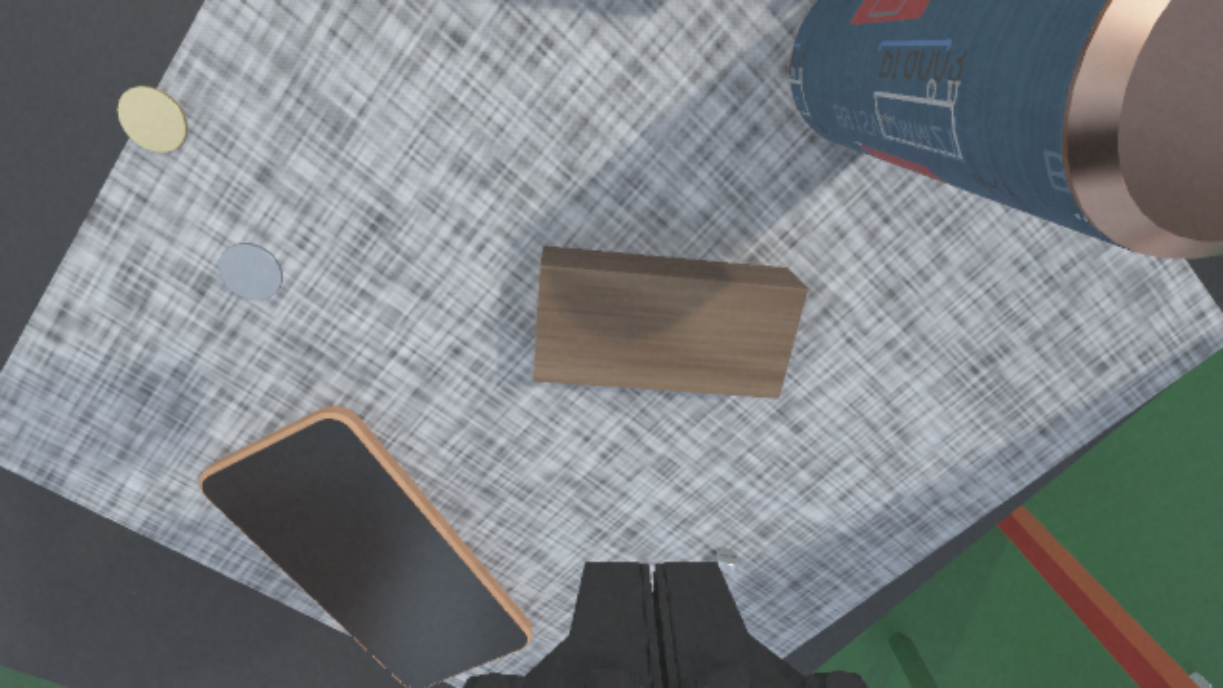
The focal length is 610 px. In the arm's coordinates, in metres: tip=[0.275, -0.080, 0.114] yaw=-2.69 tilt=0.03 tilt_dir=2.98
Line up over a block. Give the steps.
Block: pixel (665, 323)
Going straight down, the gripper lands at: (612, 321)
Offset right in the picture ~ 0.020 m
Offset up in the picture ~ -0.001 m
Picture right, in the arm's axes = (cos(yaw), sin(yaw)) = (cos(-2.69), sin(-2.69)) = (-0.900, -0.436)
Picture up, in the arm's axes = (-sin(yaw), cos(yaw)) = (0.436, -0.900)
Move = offset right * picture right + offset up * picture up = 0.020 * (-0.900, -0.436) + (-0.001) * (0.436, -0.900) = (-0.018, -0.008) m
Goal = tip + move = (0.275, -0.080) + (-0.018, -0.008) = (0.257, -0.088) m
Distance to move = sqrt((-0.018)**2 + (-0.008)**2) = 0.01970 m
Already lined up (within 0.02 m)? 0.01970 < 0.02, so yes
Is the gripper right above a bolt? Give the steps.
Bolt: pixel (727, 560)
Going straight down, the gripper lands at: (612, 321)
Offset right in the picture ~ 0.059 m
Offset up in the picture ~ -0.129 m
Picture right, in the arm's axes = (cos(yaw), sin(yaw)) = (cos(-2.69), sin(-2.69)) = (-0.900, -0.436)
Picture up, in the arm's axes = (-sin(yaw), cos(yaw)) = (0.436, -0.900)
Move = offset right * picture right + offset up * picture up = 0.059 * (-0.900, -0.436) + (-0.129) * (0.436, -0.900) = (-0.109, 0.090) m
Goal = tip + move = (0.275, -0.080) + (-0.109, 0.090) = (0.166, 0.010) m
Distance to move = sqrt((-0.109)**2 + 0.090**2) = 0.141 m
Lined up (within 0.02 m)? 0.141 >= 0.02, so no
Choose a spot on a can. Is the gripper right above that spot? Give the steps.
Can: pixel (1034, 106)
Going straight down, the gripper lands at: (612, 321)
Offset right in the picture ~ 0.058 m
Offset up in the picture ~ 0.080 m
Picture right, in the arm's axes = (cos(yaw), sin(yaw)) = (cos(-2.69), sin(-2.69)) = (-0.900, -0.436)
Picture up, in the arm's axes = (-sin(yaw), cos(yaw)) = (0.436, -0.900)
Move = offset right * picture right + offset up * picture up = 0.058 * (-0.900, -0.436) + 0.080 * (0.436, -0.900) = (-0.017, -0.097) m
Goal = tip + move = (0.275, -0.080) + (-0.017, -0.097) = (0.258, -0.177) m
Distance to move = sqrt((-0.017)**2 + (-0.097)**2) = 0.098 m
Lined up (within 0.02 m)? 0.098 >= 0.02, so no
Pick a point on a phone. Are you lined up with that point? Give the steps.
Phone: pixel (367, 547)
Going straight down, the gripper lands at: (612, 321)
Offset right in the picture ~ -0.105 m
Offset up in the picture ~ -0.117 m
Picture right, in the arm's axes = (cos(yaw), sin(yaw)) = (cos(-2.69), sin(-2.69)) = (-0.900, -0.436)
Picture up, in the arm's axes = (-sin(yaw), cos(yaw)) = (0.436, -0.900)
Move = offset right * picture right + offset up * picture up = -0.105 * (-0.900, -0.436) + (-0.117) * (0.436, -0.900) = (0.043, 0.151) m
Goal = tip + move = (0.275, -0.080) + (0.043, 0.151) = (0.318, 0.071) m
Distance to move = sqrt(0.043**2 + 0.151**2) = 0.157 m
Lined up (within 0.02 m)? 0.157 >= 0.02, so no
